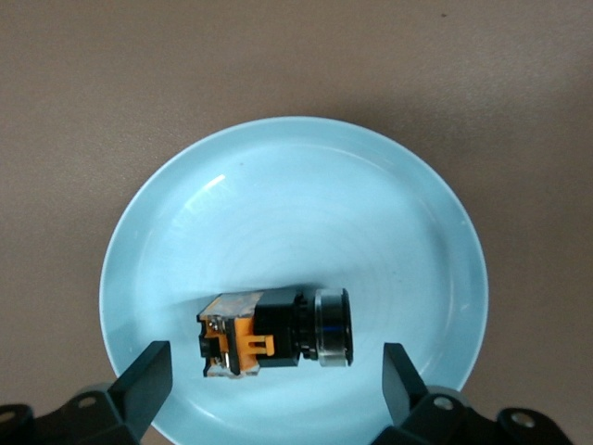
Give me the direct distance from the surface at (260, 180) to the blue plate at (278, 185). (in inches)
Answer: 0.3
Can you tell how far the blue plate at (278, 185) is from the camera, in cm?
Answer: 17.3
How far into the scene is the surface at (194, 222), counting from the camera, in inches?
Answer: 6.9
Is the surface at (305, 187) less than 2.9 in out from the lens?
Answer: No
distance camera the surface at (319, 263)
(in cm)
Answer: 18.4
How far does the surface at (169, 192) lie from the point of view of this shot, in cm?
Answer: 16.7
